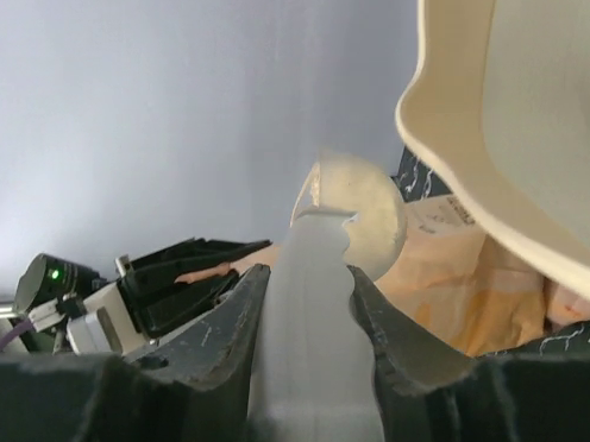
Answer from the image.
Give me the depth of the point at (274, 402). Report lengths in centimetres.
The z-distance from the camera to the point at (274, 402) is 8.4 cm.
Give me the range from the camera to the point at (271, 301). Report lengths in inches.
The point at (271, 301) lies at roughly 4.5 in from the camera.
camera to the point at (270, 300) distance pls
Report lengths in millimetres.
From the viewpoint of this photo, the point at (270, 300) is 115 mm away.
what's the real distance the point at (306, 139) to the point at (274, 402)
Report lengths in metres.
Straight-line distance, the point at (306, 139) to the point at (274, 402): 0.734 m.
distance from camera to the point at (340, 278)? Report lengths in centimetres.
The distance from the camera to the point at (340, 278) is 12.7 cm.
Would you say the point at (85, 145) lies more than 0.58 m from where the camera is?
yes
